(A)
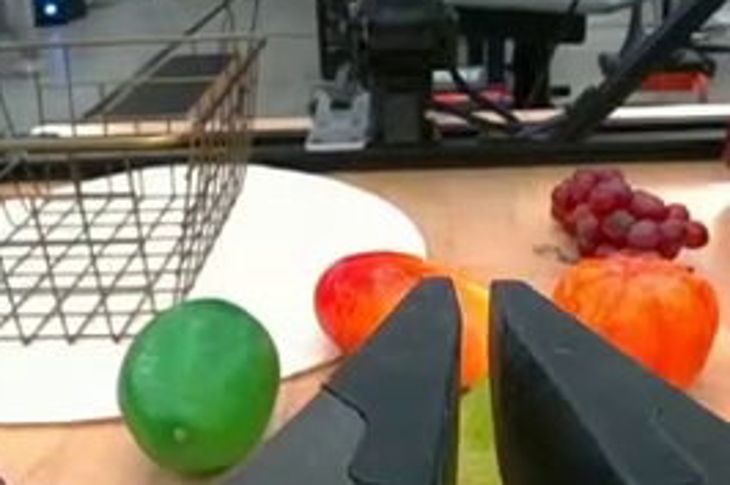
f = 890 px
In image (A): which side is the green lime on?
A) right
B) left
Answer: B
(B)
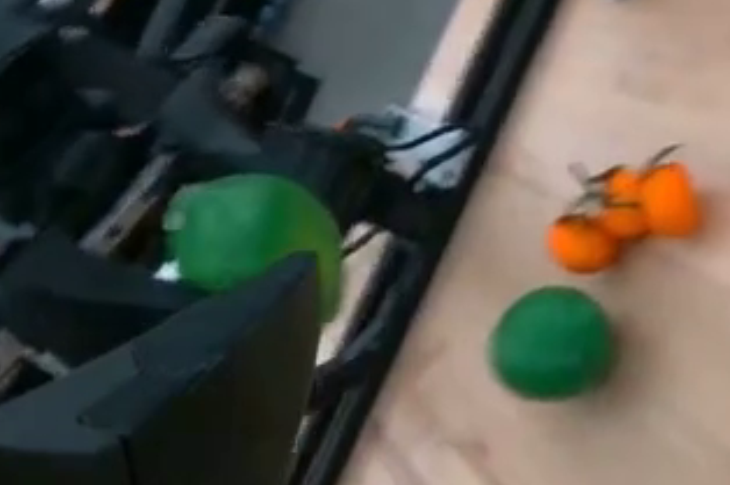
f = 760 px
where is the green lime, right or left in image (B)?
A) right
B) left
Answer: A
